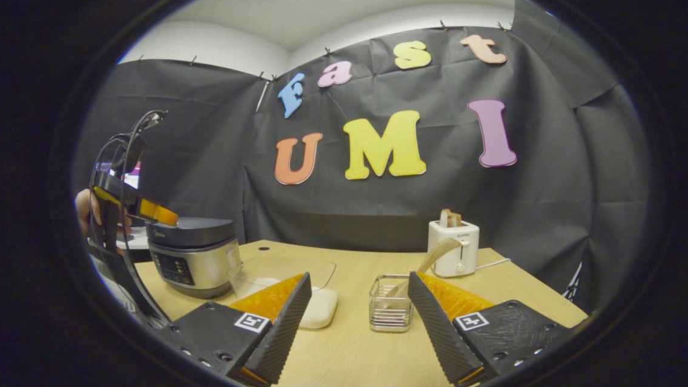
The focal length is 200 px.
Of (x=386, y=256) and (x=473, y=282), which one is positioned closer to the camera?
(x=473, y=282)

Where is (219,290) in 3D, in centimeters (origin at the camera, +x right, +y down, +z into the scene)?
(-29.4, 24.6, 33.6)

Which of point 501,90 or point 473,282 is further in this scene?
point 501,90

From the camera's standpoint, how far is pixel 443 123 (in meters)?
0.669

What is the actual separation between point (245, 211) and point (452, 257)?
122.7 cm

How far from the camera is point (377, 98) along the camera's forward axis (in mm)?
849

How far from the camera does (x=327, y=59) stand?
1.092 meters

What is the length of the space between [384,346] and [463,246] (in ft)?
1.198

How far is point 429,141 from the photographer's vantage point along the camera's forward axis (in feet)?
2.296

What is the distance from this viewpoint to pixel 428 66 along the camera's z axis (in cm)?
71.4

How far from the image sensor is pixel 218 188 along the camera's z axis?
1090 mm

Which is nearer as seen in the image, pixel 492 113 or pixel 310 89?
pixel 492 113

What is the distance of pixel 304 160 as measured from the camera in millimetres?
1047

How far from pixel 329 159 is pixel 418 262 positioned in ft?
2.186

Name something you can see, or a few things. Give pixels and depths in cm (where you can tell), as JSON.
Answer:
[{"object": "chopstick holder", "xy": [389, 312], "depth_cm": 26.4}, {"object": "rice container", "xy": [279, 276]}, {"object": "rice cooker", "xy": [192, 257], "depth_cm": 30.3}]

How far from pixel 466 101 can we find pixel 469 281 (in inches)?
29.50

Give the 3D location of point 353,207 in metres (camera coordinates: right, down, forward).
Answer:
(0.043, 0.069, 0.856)

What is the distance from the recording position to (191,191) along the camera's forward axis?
956mm
